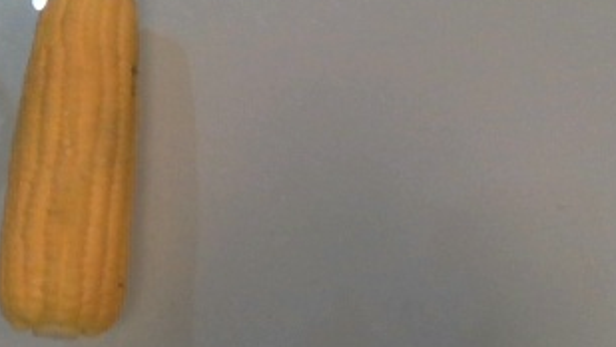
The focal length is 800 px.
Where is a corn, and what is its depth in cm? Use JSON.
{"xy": [70, 150], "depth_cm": 30.6}
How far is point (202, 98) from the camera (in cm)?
36.1
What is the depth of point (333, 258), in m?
0.341
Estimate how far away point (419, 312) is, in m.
0.333
